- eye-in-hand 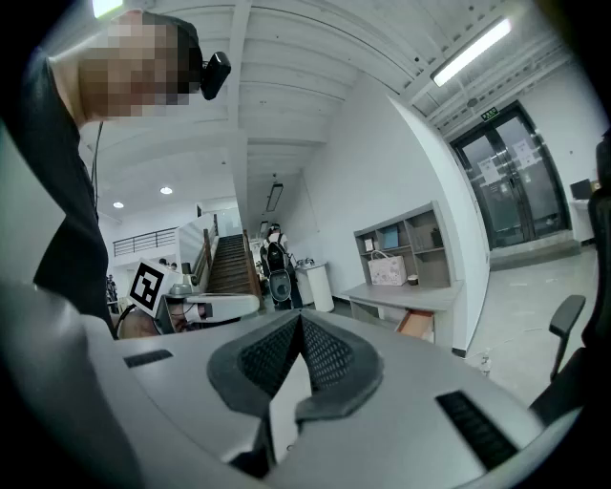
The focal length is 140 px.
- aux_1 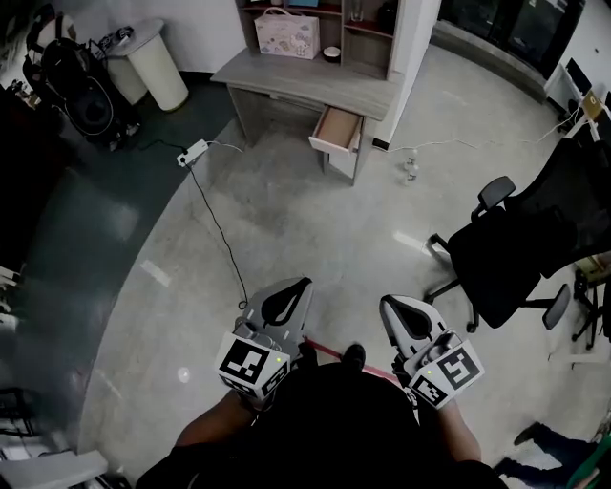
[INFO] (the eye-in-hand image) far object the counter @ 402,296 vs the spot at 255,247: the spot at 255,247
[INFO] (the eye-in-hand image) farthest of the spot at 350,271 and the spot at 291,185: the spot at 291,185
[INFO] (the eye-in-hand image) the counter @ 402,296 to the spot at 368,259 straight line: 0.66 meters
